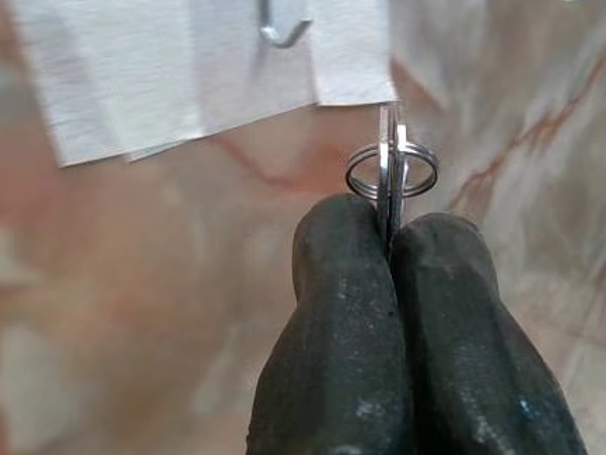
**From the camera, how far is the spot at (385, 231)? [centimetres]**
9.4 centimetres

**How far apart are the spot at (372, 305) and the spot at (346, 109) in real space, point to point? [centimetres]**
11.6 centimetres

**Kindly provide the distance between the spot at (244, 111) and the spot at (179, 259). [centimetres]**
4.3 centimetres

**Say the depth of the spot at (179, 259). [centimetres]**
15.4 centimetres

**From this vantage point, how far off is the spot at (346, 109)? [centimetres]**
17.4 centimetres

